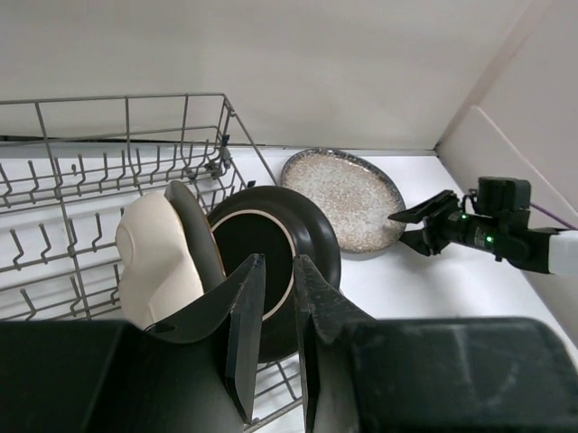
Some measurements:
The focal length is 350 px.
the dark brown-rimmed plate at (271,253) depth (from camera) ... 41 centimeters
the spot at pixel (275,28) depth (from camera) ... 58 centimeters
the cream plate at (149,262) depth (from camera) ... 32 centimeters
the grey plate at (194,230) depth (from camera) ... 31 centimeters
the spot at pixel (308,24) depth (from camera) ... 59 centimeters
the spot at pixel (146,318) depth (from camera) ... 32 centimeters
